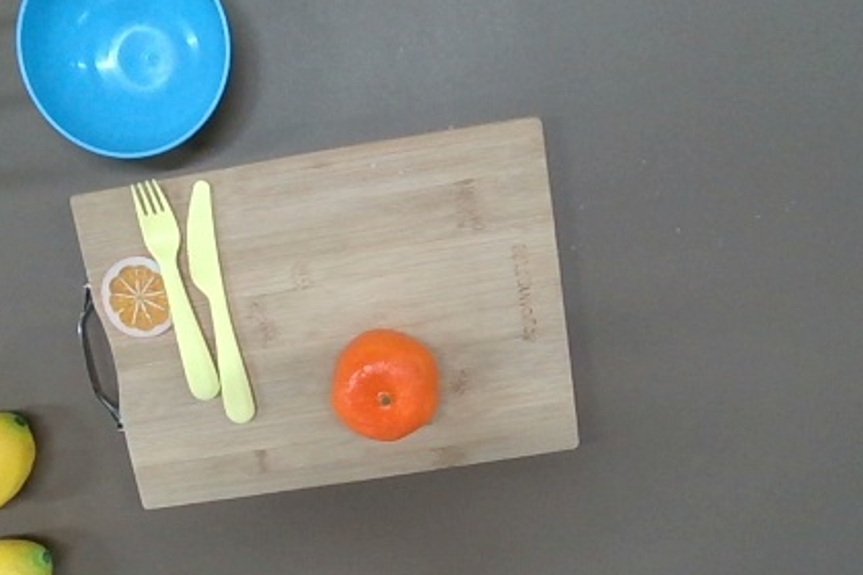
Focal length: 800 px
Q1. How wide is the orange at x=387, y=376 from the gripper's point of view? (Unit: mm)
A1. 68 mm

